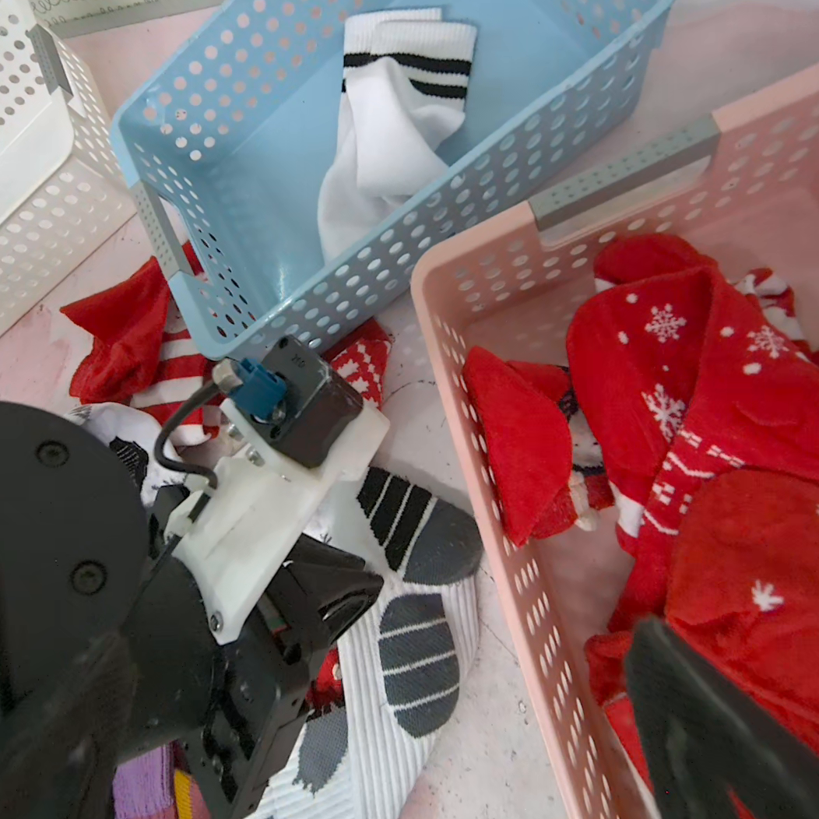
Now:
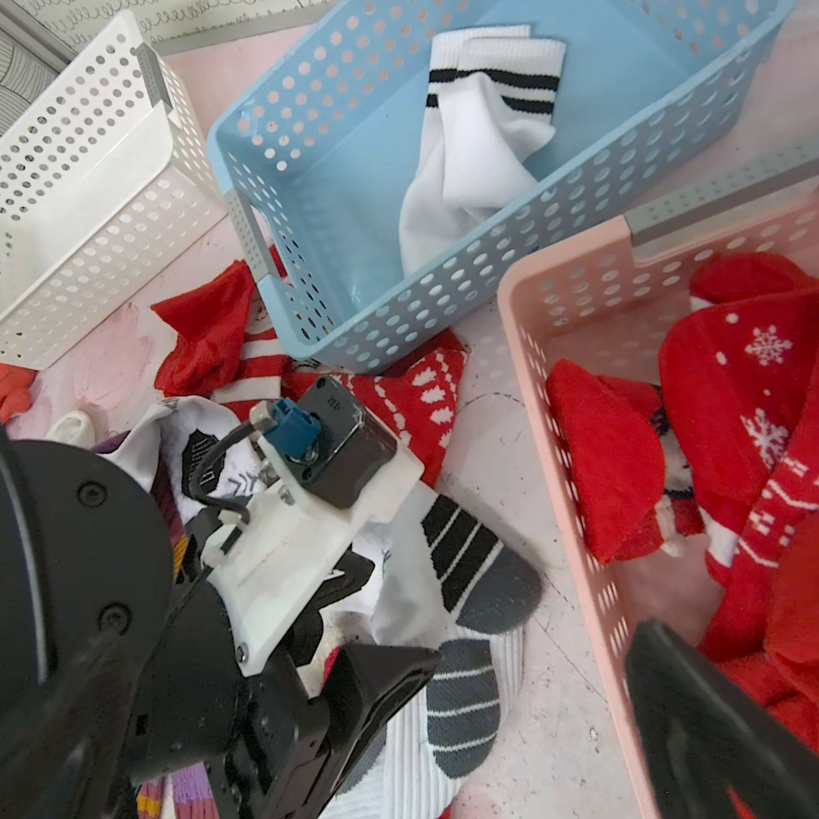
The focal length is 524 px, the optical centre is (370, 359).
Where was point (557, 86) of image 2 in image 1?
[469, 70]
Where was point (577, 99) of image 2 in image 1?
[488, 83]
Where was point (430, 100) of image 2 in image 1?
[343, 85]
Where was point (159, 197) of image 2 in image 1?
[62, 191]
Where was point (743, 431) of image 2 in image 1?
[644, 407]
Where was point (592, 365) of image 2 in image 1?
[504, 350]
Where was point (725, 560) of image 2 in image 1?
[633, 531]
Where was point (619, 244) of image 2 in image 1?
[525, 228]
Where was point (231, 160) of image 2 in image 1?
[137, 151]
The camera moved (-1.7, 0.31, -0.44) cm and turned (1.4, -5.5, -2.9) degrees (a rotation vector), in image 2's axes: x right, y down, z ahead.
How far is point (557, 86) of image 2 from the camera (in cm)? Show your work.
Same point in image 1: (469, 70)
Lens distortion: small, but non-square pixels can throw off triangulation
Depth by eye: about 35.7 cm
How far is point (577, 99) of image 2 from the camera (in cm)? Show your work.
Same point in image 1: (488, 83)
Lens distortion: small, but non-square pixels can throw off triangulation
Depth by eye: about 35.1 cm
